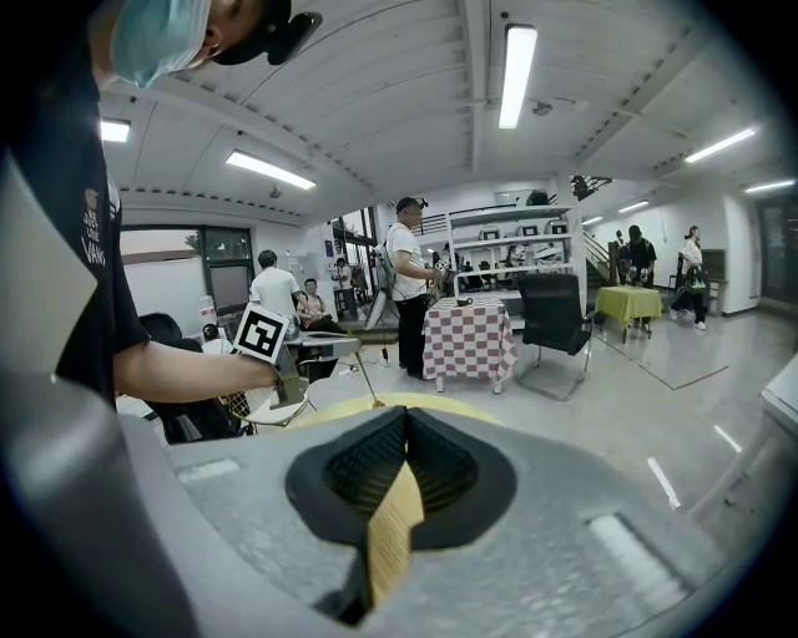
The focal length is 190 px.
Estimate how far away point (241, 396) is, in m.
0.980
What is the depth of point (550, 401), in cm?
122.0
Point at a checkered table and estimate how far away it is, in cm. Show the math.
Location: (468, 337)
Opposite edges: (424, 345), (514, 345)
Apparent span = 514 - 424 = 90 px
True span ≈ 71.3 cm
Depth = focal length * true span / apparent span = 190 * 71.3 / 90 = 150.5 cm
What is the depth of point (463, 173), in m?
2.848
